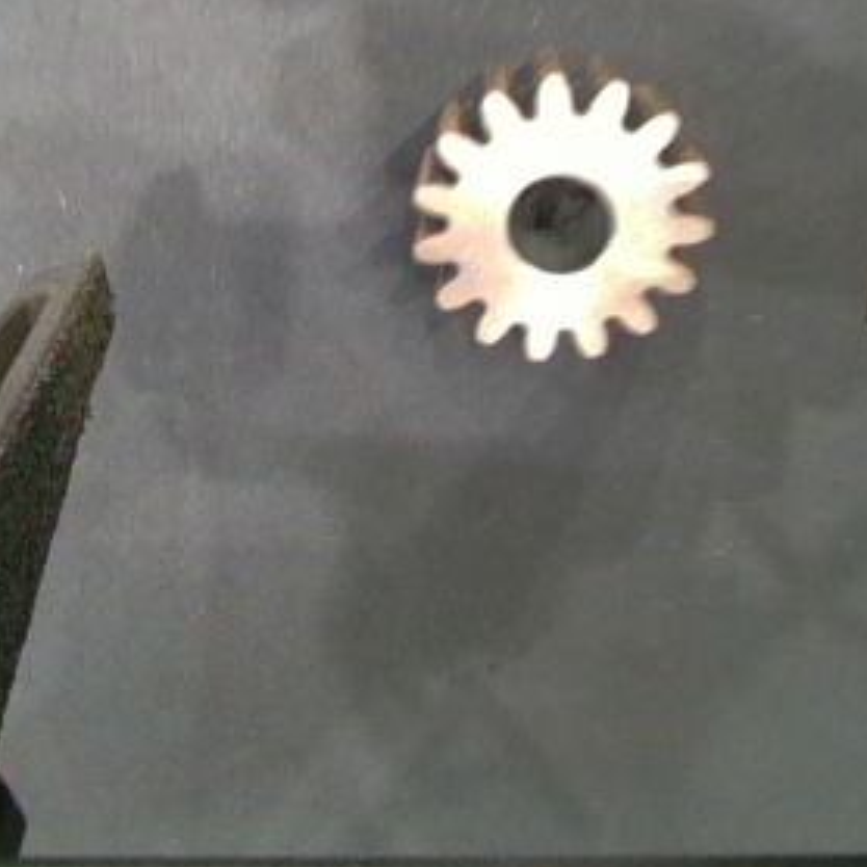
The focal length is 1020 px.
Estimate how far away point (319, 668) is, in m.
0.208
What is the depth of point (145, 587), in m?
0.204
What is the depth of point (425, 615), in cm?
20.1
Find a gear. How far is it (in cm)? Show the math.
Location: (559, 166)
Edges: (421, 168), (673, 252)
Apparent size = sqrt((673 - 421)^2 + (252 - 168)^2) = 266 px
Physical size ≈ 3.8 cm
Depth = focal length * physical size / apparent size = 1020 * 3.8 / 266 = 14.6 cm
